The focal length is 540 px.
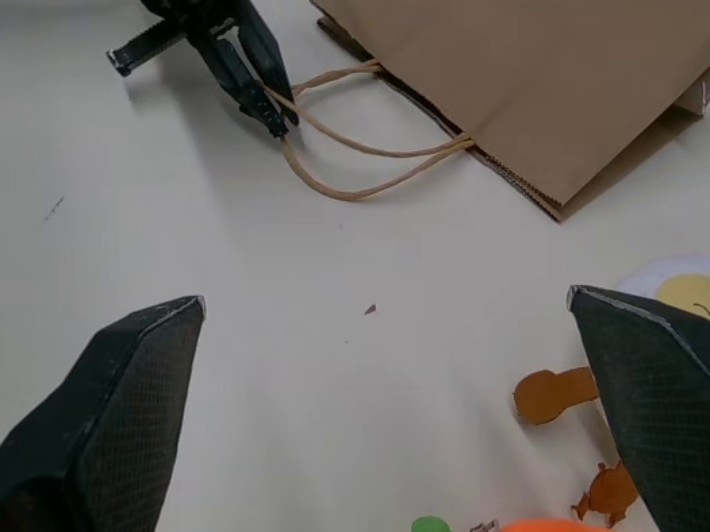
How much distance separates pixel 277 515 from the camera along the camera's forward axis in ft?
0.620

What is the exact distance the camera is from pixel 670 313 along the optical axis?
0.080 m

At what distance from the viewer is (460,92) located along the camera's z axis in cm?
30.4

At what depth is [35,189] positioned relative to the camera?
24.7 cm

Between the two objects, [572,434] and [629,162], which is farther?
[629,162]

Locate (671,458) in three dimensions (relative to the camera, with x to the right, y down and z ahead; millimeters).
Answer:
(43, 26, 74)

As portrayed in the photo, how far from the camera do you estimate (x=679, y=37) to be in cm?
28.6

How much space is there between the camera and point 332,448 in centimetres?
20.4

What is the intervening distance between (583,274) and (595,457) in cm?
8.7

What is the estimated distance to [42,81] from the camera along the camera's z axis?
28.1 centimetres

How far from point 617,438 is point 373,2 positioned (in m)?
0.305

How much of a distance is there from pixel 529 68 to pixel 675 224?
11.6 cm

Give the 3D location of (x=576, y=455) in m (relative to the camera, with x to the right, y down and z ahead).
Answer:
(0.088, 0.076, 0.216)

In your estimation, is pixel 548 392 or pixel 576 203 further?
pixel 576 203

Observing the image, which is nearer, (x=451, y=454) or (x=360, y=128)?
(x=451, y=454)

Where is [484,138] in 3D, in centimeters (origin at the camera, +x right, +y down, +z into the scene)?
(7.1, -7.0, 29.3)

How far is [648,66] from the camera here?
11.23 inches

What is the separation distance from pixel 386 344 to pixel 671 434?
0.520 ft

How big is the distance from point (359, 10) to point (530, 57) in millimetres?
107

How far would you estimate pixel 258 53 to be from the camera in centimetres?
25.5

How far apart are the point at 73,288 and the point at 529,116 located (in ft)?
0.800
